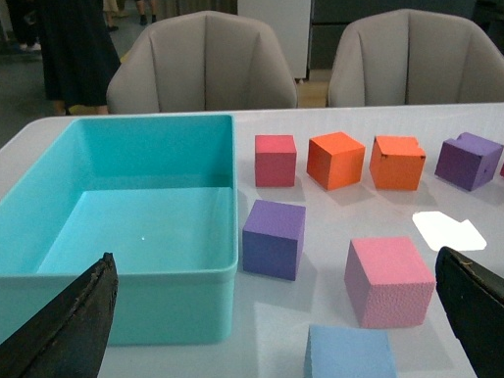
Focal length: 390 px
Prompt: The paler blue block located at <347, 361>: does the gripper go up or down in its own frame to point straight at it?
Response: down

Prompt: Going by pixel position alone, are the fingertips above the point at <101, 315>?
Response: yes

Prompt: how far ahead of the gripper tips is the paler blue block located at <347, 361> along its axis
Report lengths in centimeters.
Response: 9.5

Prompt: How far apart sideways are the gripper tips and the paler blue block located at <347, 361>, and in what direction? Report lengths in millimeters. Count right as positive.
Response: 75

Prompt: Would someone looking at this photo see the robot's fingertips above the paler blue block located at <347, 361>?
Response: yes

